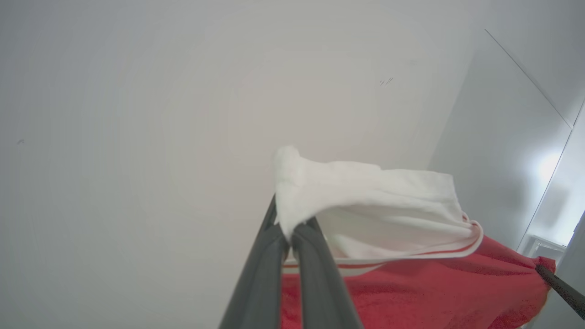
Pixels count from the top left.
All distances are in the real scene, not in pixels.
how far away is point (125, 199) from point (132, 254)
The distance from point (132, 254) to point (125, 199) is 10.3 centimeters.

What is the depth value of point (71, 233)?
In this image, the depth of point (71, 233) is roughly 36.2 centimeters.

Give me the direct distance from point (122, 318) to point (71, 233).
The straight-line distance between point (122, 318) and point (71, 233) is 19.4 centimeters.

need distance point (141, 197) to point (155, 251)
The 3D distance between point (141, 197) and point (155, 251) comes to 10.6 centimeters.

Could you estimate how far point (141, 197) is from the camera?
The depth of point (141, 197) is 39.6 centimeters.

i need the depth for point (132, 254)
From the lens, point (132, 254) is about 39.8 centimeters away.

